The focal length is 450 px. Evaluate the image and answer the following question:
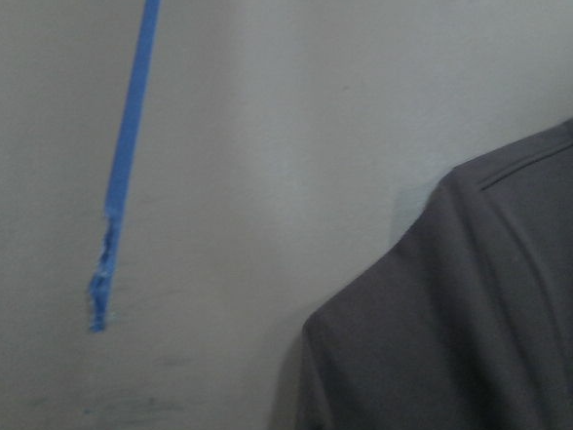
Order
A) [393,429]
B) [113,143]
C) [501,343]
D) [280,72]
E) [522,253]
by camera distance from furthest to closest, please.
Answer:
1. [280,72]
2. [113,143]
3. [522,253]
4. [501,343]
5. [393,429]

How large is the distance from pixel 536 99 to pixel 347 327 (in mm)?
191

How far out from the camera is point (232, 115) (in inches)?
10.11

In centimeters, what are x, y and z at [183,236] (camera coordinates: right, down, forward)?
(-5.0, 1.0, 21.9)

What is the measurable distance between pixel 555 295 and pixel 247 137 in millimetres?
174

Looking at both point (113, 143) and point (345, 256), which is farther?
point (113, 143)

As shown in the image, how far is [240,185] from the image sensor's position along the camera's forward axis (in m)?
0.23

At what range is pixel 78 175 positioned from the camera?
0.23 m

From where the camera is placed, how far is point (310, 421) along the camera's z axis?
0.548ft

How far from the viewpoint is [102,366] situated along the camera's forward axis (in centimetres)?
18.9

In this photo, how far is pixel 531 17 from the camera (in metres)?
0.31

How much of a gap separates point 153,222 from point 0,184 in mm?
81

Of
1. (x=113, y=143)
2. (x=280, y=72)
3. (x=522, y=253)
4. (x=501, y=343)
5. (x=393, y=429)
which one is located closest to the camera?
(x=393, y=429)

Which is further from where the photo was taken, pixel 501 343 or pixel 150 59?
pixel 150 59

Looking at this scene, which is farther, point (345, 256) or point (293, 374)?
point (345, 256)

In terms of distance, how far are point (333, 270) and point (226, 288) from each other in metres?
0.05

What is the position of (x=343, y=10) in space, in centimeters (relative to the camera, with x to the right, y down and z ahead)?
(3.8, -13.8, 30.5)

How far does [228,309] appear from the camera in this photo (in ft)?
0.67

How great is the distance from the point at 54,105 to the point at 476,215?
236 mm

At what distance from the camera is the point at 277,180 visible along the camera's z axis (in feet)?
0.78

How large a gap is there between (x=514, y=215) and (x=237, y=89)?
16.8 centimetres

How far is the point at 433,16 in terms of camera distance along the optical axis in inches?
12.10

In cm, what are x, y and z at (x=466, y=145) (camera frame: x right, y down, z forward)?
(10.1, -3.9, 25.5)
